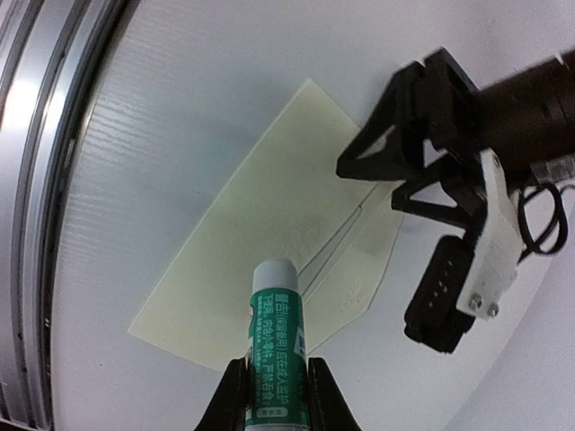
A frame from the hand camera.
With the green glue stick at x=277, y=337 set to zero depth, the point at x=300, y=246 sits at 12.9cm.
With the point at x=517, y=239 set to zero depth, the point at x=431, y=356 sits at 24.1cm.
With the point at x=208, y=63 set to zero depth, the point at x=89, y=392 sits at 4.4cm.
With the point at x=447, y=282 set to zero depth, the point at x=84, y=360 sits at 7.5cm.
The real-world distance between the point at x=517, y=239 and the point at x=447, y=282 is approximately 4.0cm.
